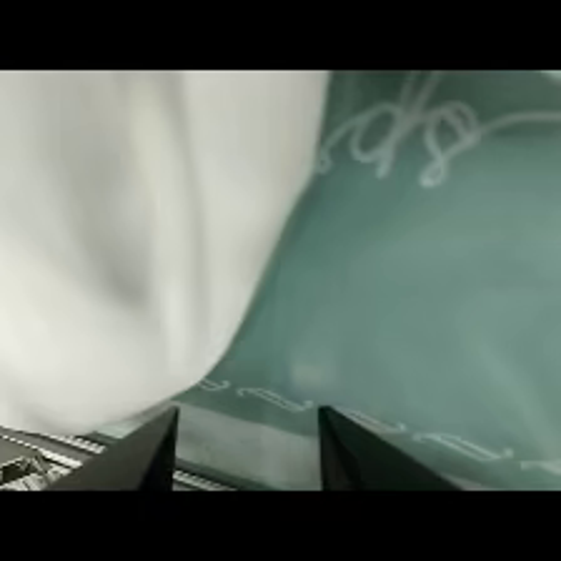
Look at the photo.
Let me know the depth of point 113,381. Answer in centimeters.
25.8 cm
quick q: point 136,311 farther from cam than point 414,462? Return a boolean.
true
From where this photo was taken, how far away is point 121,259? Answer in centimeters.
20.4 cm
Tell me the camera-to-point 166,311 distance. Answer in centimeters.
20.8 cm
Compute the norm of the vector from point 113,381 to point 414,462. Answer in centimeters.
15.0 cm
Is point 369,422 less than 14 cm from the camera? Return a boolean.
false
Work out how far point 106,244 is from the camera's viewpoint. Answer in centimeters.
20.2 cm
